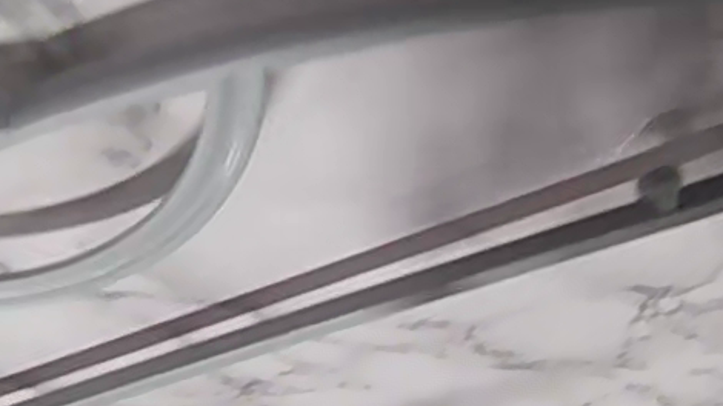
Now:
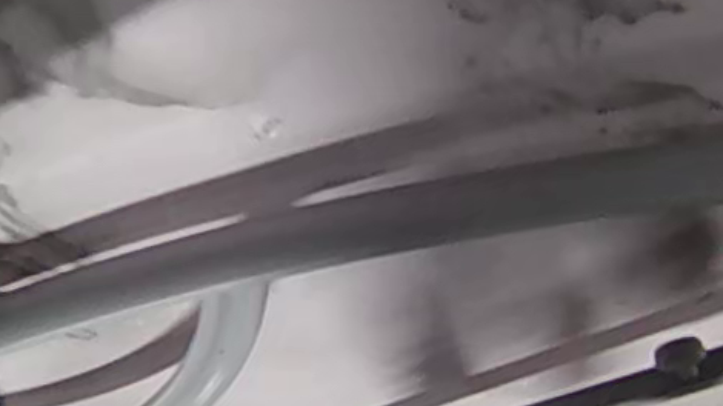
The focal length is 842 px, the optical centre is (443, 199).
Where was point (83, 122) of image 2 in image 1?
out of view
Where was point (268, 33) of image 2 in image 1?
out of view
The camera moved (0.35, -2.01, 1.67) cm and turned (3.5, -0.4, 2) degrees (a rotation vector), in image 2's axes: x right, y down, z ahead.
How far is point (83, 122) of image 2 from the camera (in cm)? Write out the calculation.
Match in image 1: out of view, so can't triangulate
Depth by eye ≈ 11.7 cm
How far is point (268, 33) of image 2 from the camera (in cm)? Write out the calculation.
Match in image 1: out of view, so can't triangulate
Depth by eye ≈ 11.0 cm
